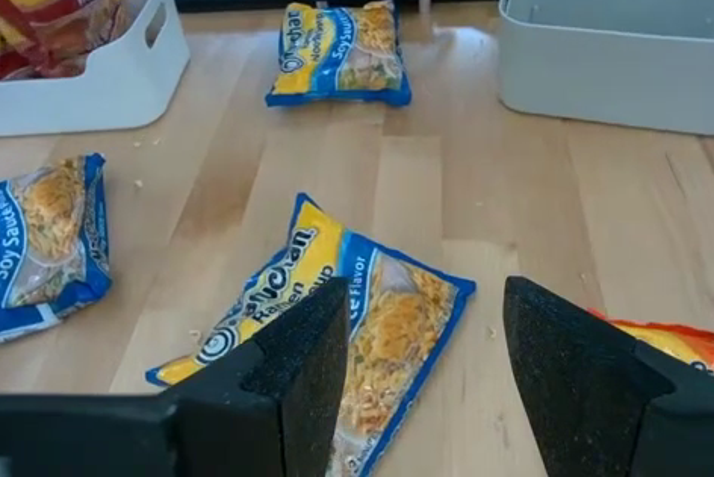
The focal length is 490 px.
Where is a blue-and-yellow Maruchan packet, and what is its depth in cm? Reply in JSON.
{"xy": [339, 55], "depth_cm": 41.1}
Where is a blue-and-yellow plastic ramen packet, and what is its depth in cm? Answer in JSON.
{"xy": [20, 250], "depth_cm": 31.3}
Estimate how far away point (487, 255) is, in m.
0.31
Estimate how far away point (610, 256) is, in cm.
30.6
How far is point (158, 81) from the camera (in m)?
0.42
